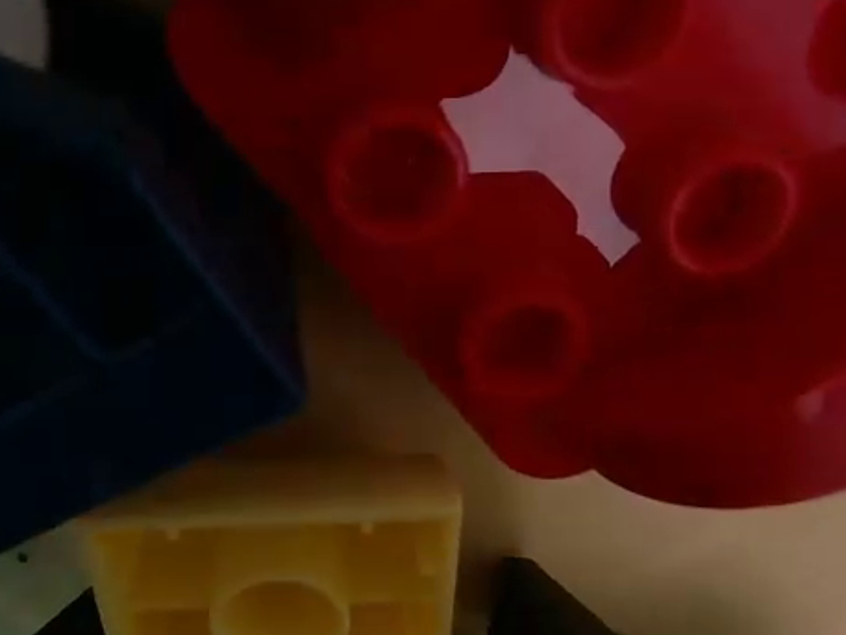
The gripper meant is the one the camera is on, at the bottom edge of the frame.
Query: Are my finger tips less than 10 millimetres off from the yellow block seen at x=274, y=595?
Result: No.
